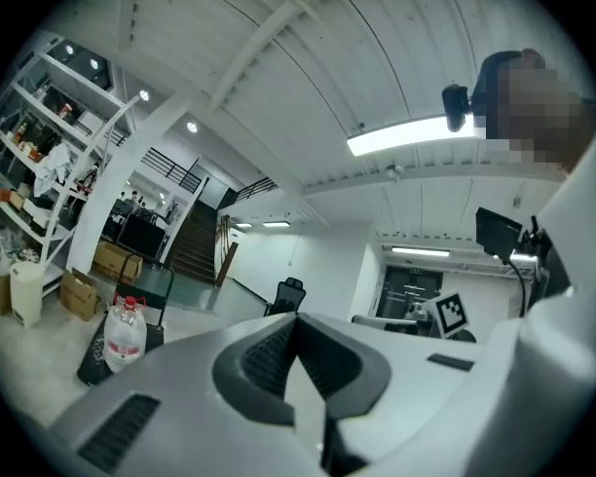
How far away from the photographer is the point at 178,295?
183.0 centimetres

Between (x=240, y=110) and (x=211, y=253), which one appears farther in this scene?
(x=211, y=253)

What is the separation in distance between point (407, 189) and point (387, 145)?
45.68 inches

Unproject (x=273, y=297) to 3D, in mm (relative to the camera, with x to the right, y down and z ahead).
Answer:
(-684, 1624, 3856)

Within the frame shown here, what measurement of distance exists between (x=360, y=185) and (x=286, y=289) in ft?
6.829

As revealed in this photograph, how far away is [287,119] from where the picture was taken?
1.556 meters

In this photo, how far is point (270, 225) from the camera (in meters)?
4.454

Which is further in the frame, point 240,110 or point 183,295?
point 183,295

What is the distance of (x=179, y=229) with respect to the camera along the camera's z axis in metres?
2.844

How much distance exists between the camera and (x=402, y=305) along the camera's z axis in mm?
3865

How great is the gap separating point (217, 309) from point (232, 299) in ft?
3.187

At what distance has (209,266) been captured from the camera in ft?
12.742

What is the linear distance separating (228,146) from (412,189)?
7468mm

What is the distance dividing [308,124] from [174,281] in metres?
3.411

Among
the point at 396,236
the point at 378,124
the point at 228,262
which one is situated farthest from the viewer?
the point at 228,262

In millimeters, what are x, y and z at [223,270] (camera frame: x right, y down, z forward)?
(-1975, 838, 3619)

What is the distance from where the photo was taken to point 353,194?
2.475 meters

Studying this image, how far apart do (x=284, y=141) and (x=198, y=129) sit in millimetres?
6313

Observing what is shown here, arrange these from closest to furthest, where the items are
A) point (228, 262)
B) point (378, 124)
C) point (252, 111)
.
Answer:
point (378, 124) → point (252, 111) → point (228, 262)

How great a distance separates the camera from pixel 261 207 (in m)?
4.095

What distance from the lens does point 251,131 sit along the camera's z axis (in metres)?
1.884

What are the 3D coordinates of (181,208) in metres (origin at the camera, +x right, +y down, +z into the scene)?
(-5.396, -1.399, 5.747)

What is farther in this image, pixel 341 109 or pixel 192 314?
pixel 192 314
